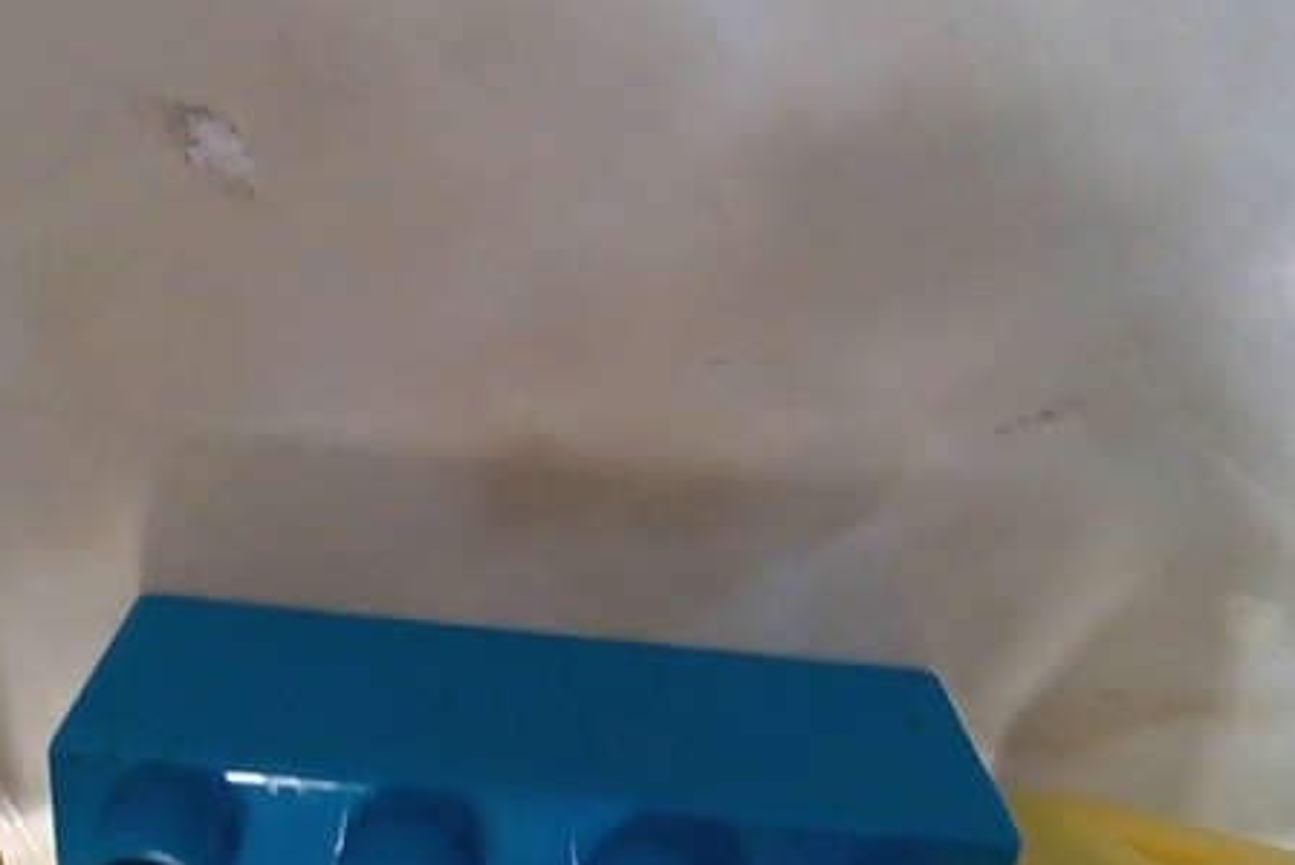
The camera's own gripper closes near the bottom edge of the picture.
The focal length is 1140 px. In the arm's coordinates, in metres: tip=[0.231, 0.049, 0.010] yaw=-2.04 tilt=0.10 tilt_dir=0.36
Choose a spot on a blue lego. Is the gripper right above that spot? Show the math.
Blue lego: pixel (385, 860)
Spot straight below the gripper: (493, 853)
Offset right in the image ≈ -0.006 m
Offset up in the image ≈ 0.014 m
Image right, in the arm's axes = (cos(yaw), sin(yaw)) = (cos(-2.04), sin(-2.04)) = (-0.452, -0.892)
Image up, in the arm's axes = (-sin(yaw), cos(yaw)) = (0.892, -0.452)
Move = offset right × image right + offset up × image up = -0.006 × (-0.452, -0.892) + 0.014 × (0.892, -0.452) = (0.015, -0.001) m
New position = tip + move = (0.231, 0.049) + (0.015, -0.001) = (0.246, 0.048) m
Distance to move = √(0.015² + (-0.001)²) = 0.015 m
Lined up (within 0.02 m)? 0.015 < 0.02, so yes
